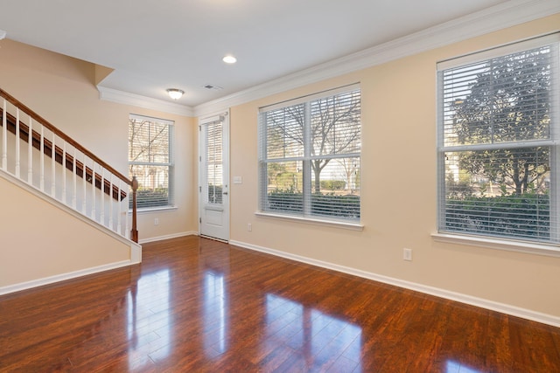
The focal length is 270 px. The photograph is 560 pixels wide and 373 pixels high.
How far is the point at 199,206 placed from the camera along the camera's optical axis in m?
5.52

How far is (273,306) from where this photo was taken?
250 cm

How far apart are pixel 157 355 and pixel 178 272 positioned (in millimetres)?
1650

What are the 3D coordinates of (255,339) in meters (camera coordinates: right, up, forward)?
(-0.17, -1.10, 1.97)

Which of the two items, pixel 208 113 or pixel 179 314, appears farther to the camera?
pixel 208 113

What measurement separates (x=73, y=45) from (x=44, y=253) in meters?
2.30

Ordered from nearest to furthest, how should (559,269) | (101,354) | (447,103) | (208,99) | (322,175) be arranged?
(101,354)
(559,269)
(447,103)
(322,175)
(208,99)

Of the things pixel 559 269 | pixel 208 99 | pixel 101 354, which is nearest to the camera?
pixel 101 354

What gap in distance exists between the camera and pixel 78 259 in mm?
3238

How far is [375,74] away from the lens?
3131 mm

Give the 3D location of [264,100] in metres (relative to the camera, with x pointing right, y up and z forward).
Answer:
(-0.24, 1.36, 4.31)

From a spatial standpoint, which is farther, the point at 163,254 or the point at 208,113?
the point at 208,113

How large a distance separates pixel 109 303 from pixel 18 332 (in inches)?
24.3

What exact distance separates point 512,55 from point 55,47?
4.60m

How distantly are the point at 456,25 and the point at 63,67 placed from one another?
16.5 feet

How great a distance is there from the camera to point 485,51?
98.3 inches

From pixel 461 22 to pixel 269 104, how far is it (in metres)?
2.54

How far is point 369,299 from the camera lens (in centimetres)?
265

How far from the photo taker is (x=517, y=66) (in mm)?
2377

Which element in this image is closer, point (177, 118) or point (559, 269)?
point (559, 269)

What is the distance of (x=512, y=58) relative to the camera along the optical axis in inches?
94.4

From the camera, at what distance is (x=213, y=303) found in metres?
2.55

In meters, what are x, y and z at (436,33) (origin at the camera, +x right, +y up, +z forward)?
(1.53, 1.50, 2.69)
